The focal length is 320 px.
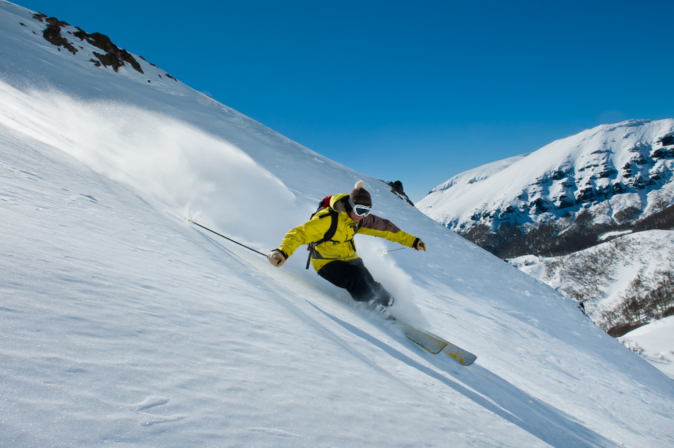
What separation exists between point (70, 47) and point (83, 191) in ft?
85.0

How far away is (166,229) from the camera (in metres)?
3.76

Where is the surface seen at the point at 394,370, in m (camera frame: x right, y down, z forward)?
(0.42, 1.07, 2.33)

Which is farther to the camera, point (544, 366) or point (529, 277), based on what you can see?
point (529, 277)

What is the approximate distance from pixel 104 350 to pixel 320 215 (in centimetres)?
335

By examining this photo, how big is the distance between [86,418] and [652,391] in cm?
865

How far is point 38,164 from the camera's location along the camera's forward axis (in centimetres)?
384

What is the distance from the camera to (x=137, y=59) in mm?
26828

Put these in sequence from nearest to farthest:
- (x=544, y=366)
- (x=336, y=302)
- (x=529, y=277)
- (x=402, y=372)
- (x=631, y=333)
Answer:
(x=402, y=372) → (x=336, y=302) → (x=544, y=366) → (x=529, y=277) → (x=631, y=333)

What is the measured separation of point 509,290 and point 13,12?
37136mm

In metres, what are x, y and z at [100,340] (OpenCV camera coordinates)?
(-0.96, 0.47, 1.29)

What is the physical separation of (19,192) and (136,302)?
2.07 metres

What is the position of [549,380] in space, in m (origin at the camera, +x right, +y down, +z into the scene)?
(3.02, 2.23, 4.54)

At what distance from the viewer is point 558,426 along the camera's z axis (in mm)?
2828

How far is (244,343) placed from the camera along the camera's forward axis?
5.88 ft

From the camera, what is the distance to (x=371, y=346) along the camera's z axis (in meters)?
2.68

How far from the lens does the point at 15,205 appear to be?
2.44m

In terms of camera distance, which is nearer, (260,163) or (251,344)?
(251,344)

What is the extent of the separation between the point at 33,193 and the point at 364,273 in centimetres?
368

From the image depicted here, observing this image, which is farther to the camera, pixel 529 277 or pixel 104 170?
pixel 529 277

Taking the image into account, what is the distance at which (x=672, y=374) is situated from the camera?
44.6 m

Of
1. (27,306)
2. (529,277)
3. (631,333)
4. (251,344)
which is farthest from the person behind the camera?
(631,333)

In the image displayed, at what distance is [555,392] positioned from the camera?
13.6 ft
